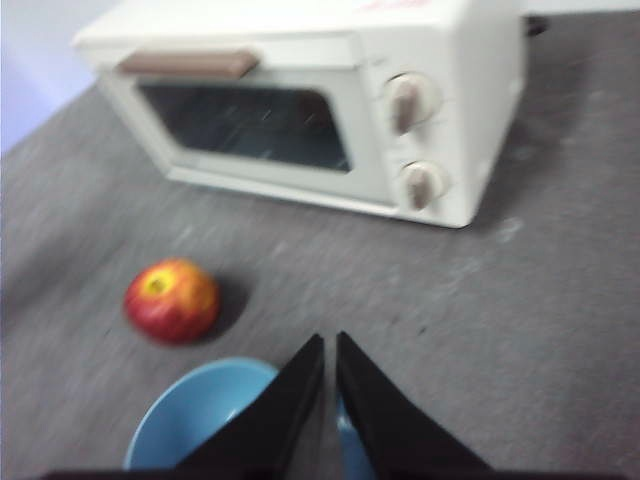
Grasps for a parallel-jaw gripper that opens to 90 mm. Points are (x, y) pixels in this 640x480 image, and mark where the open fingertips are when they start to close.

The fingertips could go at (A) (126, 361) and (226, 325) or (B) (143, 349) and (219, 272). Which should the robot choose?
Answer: B

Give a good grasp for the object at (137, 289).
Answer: [[134, 342], [218, 271]]

